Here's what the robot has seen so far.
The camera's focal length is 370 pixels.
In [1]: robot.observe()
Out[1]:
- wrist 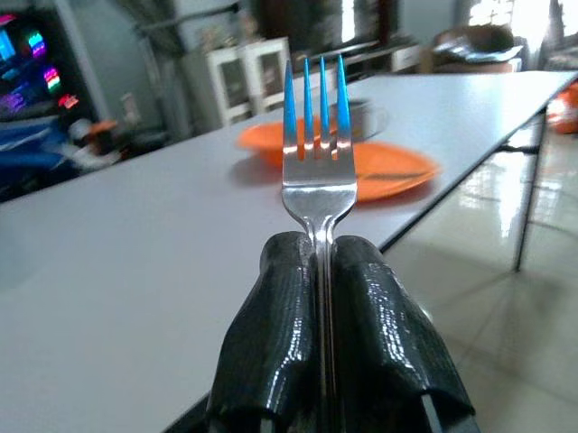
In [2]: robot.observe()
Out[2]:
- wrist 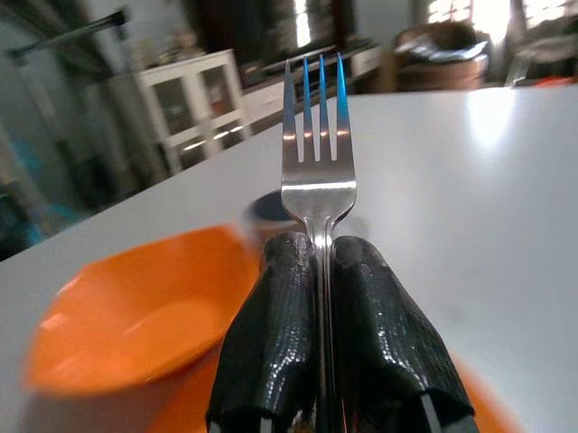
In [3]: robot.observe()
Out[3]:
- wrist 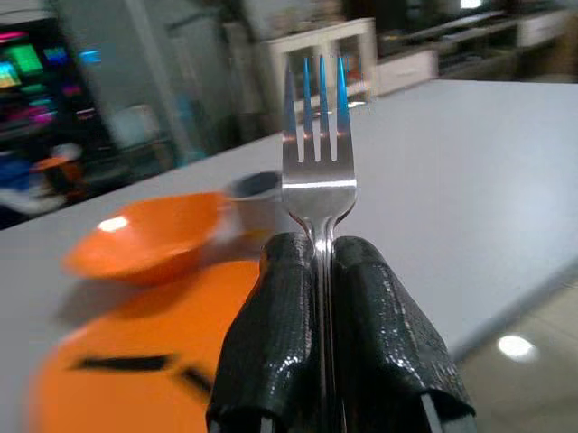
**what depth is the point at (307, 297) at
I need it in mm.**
69 mm.

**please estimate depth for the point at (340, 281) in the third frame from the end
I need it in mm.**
73 mm.

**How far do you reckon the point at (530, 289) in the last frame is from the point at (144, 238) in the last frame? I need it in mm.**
422 mm.

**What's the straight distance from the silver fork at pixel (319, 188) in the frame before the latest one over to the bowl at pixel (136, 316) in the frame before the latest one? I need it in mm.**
277 mm.

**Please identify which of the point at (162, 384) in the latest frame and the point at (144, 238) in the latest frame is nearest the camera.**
The point at (162, 384) in the latest frame.

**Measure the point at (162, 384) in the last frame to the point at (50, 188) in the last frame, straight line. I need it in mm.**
733 mm.

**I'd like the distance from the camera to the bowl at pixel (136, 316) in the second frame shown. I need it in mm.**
335 mm.

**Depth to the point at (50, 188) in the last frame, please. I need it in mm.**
830 mm.

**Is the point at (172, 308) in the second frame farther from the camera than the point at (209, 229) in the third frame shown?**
No.

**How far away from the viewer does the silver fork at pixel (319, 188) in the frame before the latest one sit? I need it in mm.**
126 mm.

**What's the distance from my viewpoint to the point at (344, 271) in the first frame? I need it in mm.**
74 mm.

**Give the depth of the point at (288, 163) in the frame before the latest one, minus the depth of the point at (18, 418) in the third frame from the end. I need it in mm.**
-113 mm.

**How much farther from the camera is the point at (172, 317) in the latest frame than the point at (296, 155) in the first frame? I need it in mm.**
221 mm.

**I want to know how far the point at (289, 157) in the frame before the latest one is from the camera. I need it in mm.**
139 mm.

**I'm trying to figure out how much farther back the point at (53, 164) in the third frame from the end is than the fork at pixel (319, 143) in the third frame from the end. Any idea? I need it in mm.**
697 mm.

